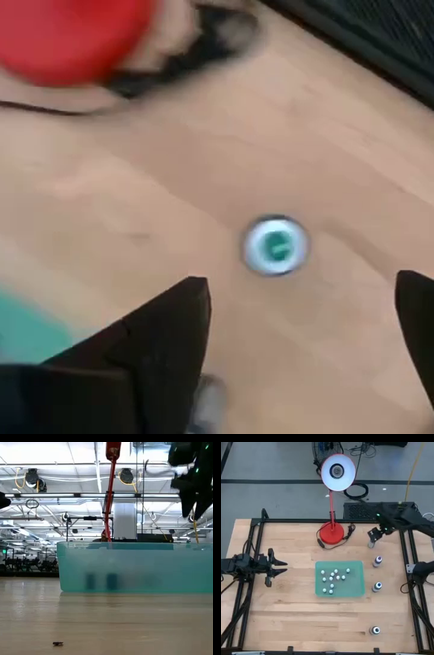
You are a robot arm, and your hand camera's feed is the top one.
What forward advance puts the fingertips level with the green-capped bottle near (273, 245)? 159 millimetres
